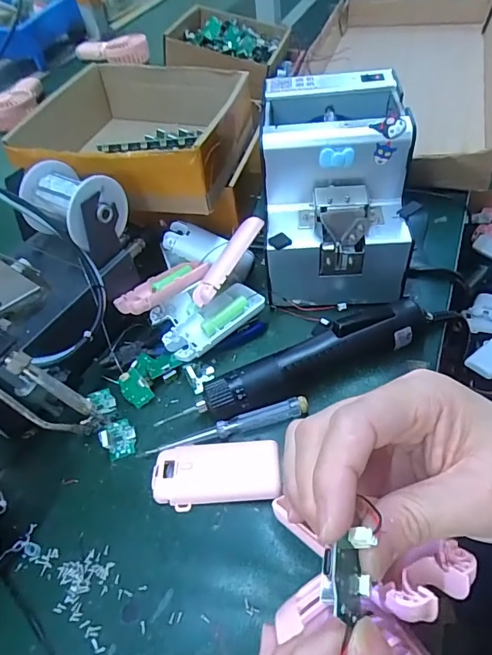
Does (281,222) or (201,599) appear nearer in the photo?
(201,599)

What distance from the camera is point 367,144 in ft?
1.184

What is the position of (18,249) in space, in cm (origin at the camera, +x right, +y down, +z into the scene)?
(-21.8, -7.5, 42.9)

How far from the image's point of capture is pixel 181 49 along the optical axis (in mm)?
627

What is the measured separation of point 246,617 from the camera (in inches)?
10.85

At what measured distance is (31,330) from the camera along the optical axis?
1.189ft

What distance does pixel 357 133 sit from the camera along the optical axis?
359 mm

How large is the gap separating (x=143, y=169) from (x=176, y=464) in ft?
0.843

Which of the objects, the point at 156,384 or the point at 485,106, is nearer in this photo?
the point at 156,384

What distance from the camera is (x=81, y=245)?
0.377m

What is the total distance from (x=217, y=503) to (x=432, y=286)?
0.957ft

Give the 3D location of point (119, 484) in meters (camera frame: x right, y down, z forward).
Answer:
(-0.097, 0.121, 0.342)

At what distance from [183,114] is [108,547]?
491 mm

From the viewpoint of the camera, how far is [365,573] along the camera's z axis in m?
0.155

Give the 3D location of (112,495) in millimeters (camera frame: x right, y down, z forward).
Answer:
(-101, 128, 337)

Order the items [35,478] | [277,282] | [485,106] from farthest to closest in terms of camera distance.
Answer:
[485,106]
[277,282]
[35,478]

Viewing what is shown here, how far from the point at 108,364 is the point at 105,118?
343 mm

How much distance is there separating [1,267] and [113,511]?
22.4 centimetres

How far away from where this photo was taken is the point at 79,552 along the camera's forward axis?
1.032ft

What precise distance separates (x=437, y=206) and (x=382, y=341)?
0.229 metres

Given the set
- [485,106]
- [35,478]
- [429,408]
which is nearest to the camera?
[429,408]

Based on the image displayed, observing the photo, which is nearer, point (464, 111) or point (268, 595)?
point (268, 595)

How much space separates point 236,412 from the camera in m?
0.354
